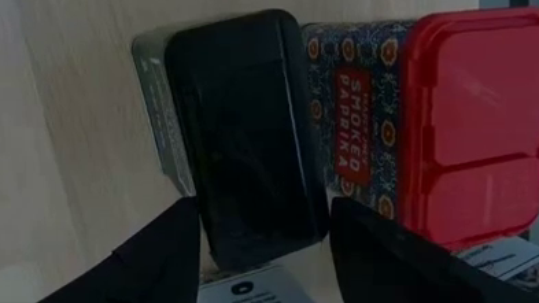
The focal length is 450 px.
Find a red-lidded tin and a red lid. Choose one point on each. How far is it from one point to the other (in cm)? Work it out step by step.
Red-lidded tin: pixel (431, 87), depth ≈ 10.9 cm
Red lid: pixel (480, 69), depth ≈ 11.2 cm
Gap in the image plane ≈ 1.5 cm
Depth gap = 11.2 - 10.9 = 0.3 cm
Total distance = √(gap in the image plane² + depth gap²) = √(1.5² + 0.3²) = 1.5 cm
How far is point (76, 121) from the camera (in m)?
0.168
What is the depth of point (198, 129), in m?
0.099
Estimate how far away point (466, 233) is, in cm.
12.3
